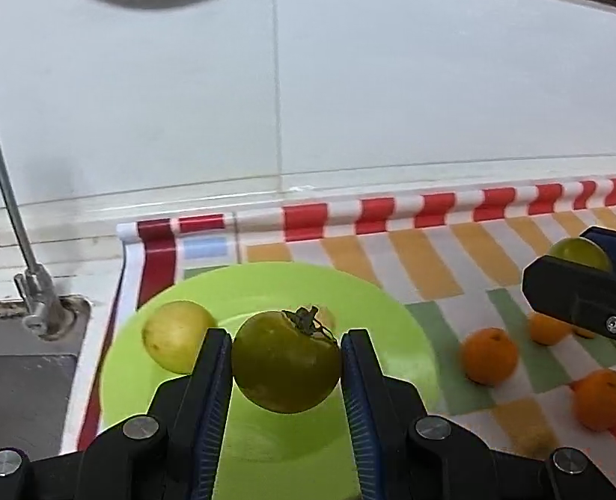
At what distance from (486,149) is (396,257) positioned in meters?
0.161

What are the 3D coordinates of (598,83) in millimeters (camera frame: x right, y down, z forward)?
(346, -190, 438)

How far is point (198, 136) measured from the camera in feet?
1.291

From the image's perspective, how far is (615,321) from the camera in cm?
10.4

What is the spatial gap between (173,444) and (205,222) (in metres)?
0.349

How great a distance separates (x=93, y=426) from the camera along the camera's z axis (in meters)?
0.260

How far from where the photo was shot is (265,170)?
425mm

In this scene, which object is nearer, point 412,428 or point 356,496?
point 412,428

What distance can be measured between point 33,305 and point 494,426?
34.8 cm

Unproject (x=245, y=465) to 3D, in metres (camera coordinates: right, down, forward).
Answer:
(-0.034, 0.124, 0.242)

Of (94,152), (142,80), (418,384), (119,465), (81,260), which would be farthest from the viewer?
(81,260)

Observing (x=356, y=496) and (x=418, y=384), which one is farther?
(x=418, y=384)

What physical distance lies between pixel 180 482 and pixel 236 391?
228 millimetres

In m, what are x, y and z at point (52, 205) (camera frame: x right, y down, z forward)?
(-0.248, -0.041, 0.396)

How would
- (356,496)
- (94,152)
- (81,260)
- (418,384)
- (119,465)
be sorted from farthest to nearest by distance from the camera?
1. (81,260)
2. (94,152)
3. (418,384)
4. (356,496)
5. (119,465)

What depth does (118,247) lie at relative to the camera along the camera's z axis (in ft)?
1.374

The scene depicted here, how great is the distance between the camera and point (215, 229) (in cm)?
42.1

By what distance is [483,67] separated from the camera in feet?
1.331

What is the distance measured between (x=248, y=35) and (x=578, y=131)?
0.395 m

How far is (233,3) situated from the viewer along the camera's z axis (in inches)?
13.11

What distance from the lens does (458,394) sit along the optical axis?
291 mm

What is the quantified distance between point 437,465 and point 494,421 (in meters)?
0.236

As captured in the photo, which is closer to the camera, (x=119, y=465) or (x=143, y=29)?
(x=119, y=465)
